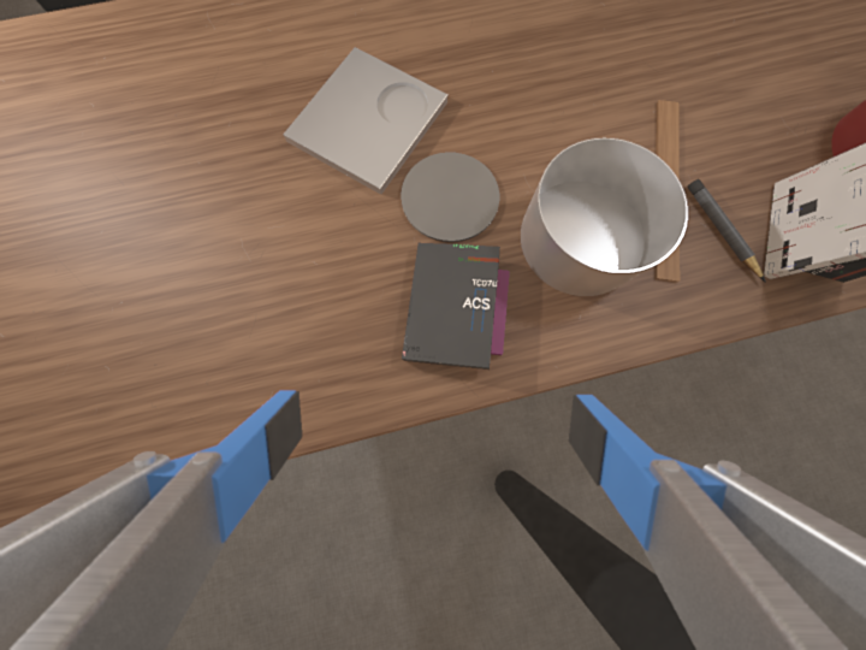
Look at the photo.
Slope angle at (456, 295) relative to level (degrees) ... 9 deg
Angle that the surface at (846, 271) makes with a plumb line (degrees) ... 0 deg
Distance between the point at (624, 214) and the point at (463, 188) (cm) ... 16.3 centimeters
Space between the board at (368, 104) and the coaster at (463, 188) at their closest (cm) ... 1.2 centimeters
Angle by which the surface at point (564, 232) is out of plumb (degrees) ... 90 deg
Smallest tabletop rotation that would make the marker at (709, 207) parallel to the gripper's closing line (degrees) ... 63 deg
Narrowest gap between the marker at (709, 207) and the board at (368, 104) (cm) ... 26.7 centimeters
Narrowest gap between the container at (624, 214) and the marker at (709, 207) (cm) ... 6.7 centimeters
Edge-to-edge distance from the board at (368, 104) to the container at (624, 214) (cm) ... 13.6 centimeters
